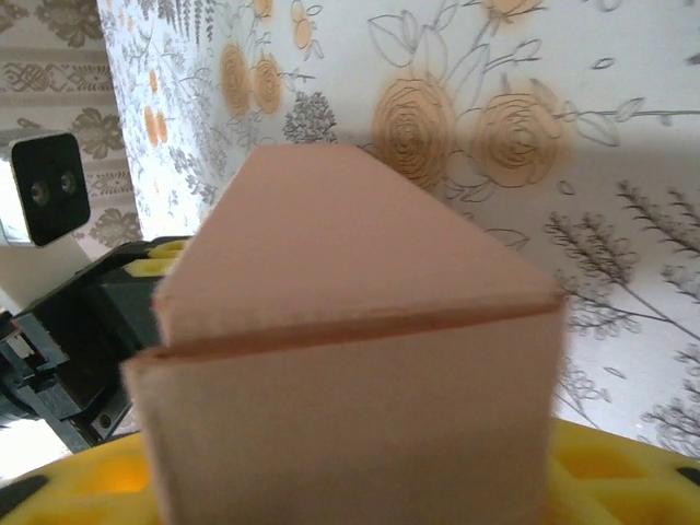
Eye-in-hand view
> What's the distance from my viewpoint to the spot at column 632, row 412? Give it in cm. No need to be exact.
11 centimetres.
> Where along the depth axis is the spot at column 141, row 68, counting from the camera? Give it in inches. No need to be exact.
16 inches.
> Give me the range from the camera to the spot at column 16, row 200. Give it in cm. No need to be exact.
16 centimetres.
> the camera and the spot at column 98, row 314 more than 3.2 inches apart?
Yes.
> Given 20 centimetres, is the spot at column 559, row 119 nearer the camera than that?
Yes.
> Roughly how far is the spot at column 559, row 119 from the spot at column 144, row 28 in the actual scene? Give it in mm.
381 millimetres.
